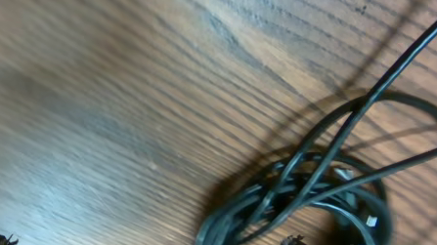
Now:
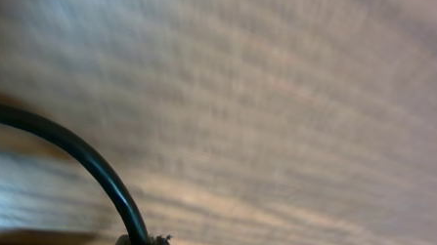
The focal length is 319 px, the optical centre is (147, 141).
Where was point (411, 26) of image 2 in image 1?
out of view
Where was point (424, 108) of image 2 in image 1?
out of view
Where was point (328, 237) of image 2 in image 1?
out of view
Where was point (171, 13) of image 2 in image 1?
out of view
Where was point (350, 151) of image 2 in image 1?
out of view
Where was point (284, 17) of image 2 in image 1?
out of view
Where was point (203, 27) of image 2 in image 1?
out of view
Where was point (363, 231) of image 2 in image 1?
out of view
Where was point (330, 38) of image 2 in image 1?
out of view
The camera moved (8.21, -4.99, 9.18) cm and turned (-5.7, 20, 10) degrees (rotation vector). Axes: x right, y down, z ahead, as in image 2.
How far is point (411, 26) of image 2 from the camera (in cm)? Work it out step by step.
Match in image 1: out of view, so can't triangulate
Estimated depth ≈ 14.7 cm
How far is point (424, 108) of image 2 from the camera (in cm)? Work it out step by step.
Match in image 1: out of view, so can't triangulate
Estimated depth ≈ 18.5 cm
